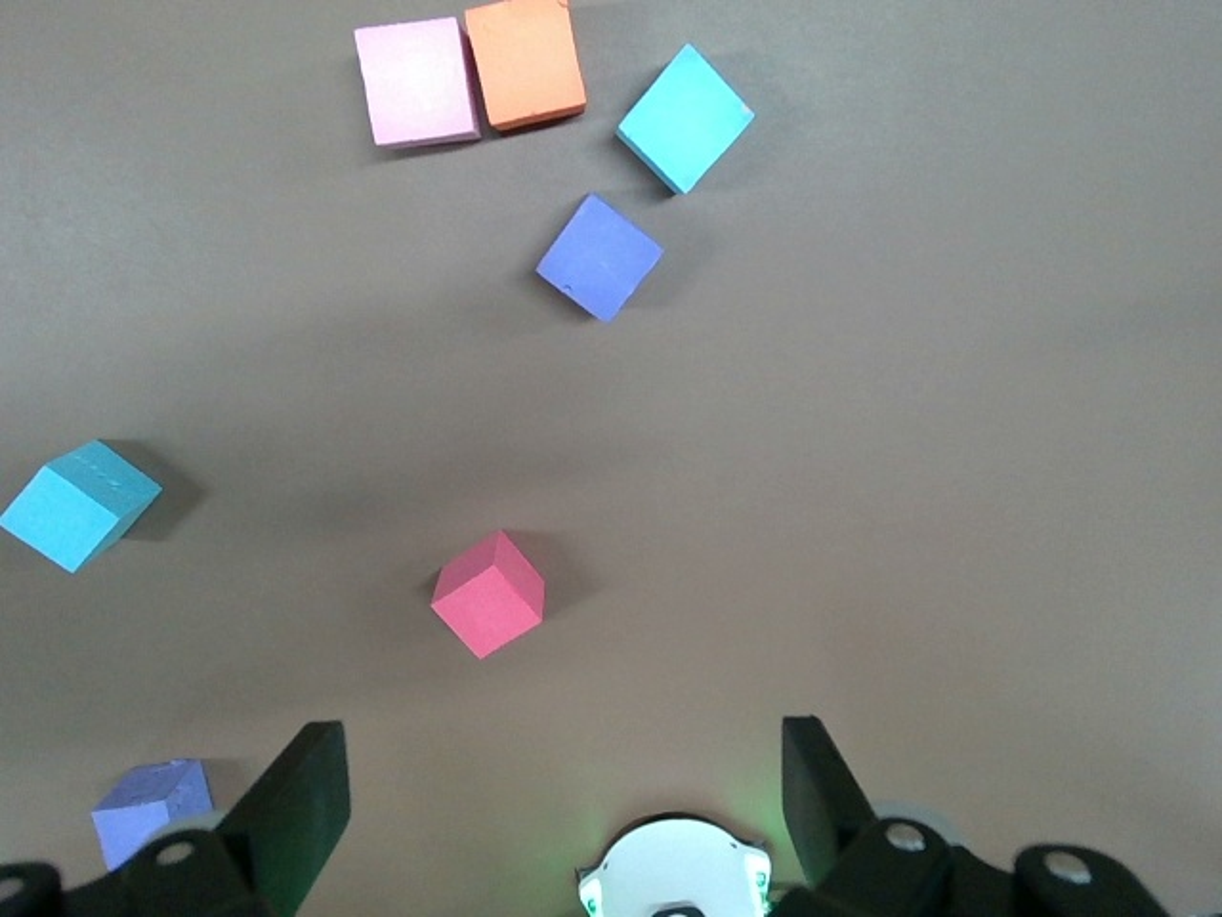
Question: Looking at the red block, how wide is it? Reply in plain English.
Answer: The width across the red block works out to 77 mm.

